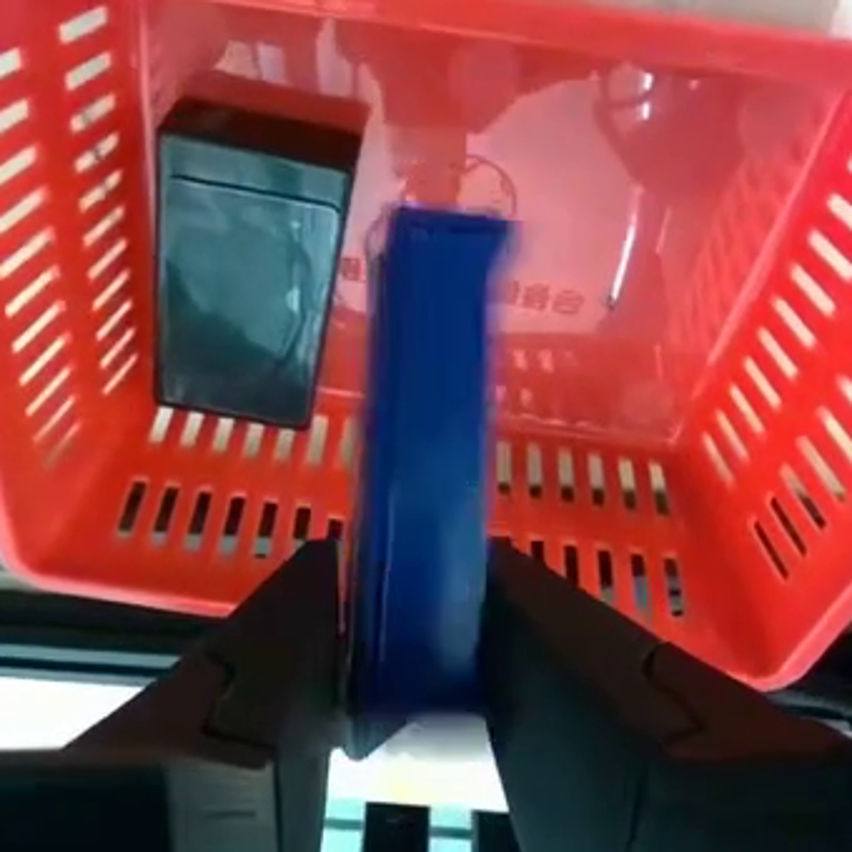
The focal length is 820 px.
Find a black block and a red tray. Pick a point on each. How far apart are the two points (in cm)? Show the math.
Black block: pixel (246, 276), depth ≈ 15.1 cm
Red tray: pixel (46, 327), depth ≈ 14.3 cm
Gap across the image ≈ 3.6 cm
Depth gap = 15.1 - 14.3 = 0.8 cm
Distance = √(gap across the image² + depth gap²) = √(3.6² + 0.8²) = 3.7 cm
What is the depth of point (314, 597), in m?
0.087
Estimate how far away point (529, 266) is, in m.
0.166
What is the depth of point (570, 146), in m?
0.149
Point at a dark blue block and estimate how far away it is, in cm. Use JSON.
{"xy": [429, 427], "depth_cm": 8.9}
